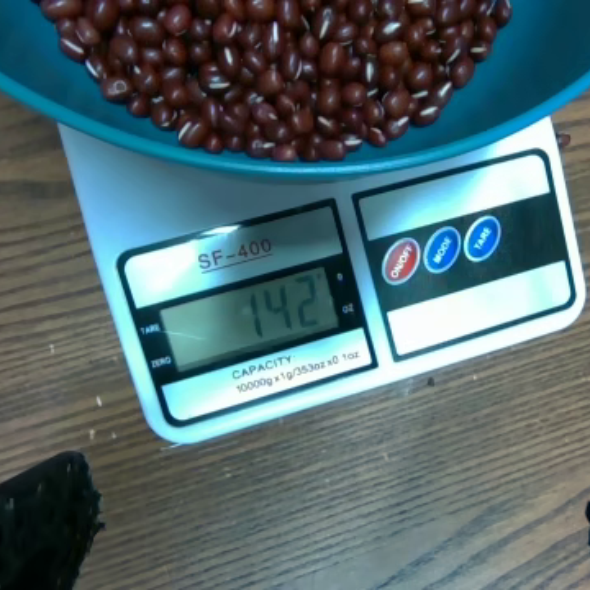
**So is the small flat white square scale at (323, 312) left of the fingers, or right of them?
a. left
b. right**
a. left

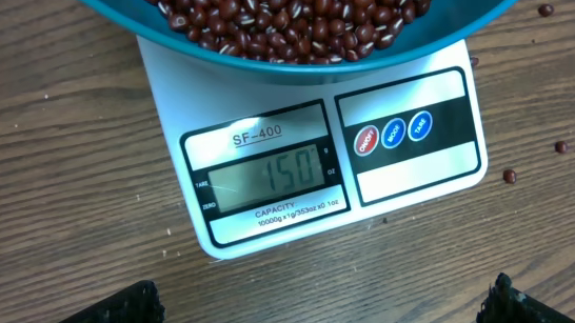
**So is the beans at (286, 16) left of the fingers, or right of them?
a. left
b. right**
a. left

